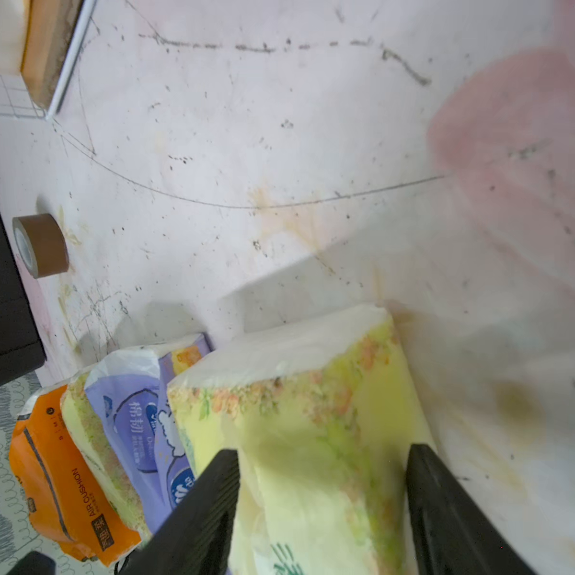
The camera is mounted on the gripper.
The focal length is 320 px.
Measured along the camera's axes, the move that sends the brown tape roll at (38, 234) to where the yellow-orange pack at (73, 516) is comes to 6 cm right, 22 cm down and 4 cm back.
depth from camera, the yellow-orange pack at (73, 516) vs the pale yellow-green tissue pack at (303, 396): farther
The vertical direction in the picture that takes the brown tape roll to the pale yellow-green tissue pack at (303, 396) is down.
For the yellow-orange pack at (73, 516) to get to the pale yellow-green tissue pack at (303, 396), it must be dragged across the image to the right.
